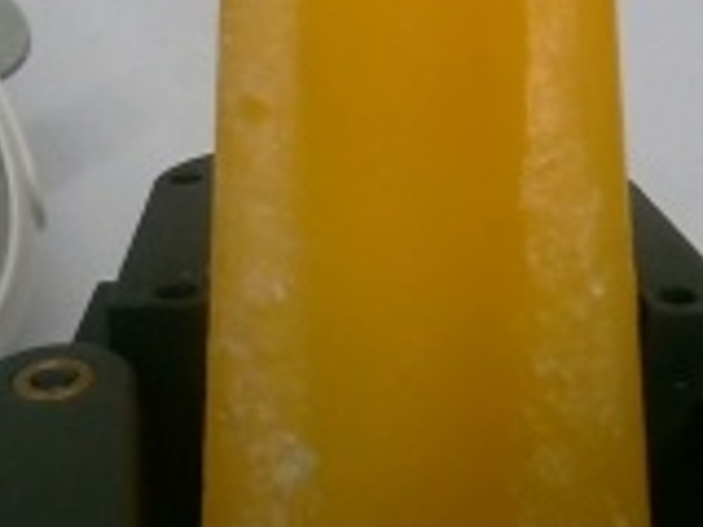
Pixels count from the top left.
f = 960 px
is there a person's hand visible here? No, there's no hand in view.
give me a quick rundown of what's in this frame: A glossy yellow-orange object fills the middle of the view, running from top to bottom. Dark gray or black parts with holes sit on both sides of it, and the background is a plain pale surface. Part of something pale and rounded with a white cable-like strand shows at the left edge.
Which has the larger distance to the camera, pixel (76, 72) or the point at (415, 169)? pixel (76, 72)
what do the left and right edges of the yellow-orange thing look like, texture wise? They have pale, whitish, mottled streaks running along them.
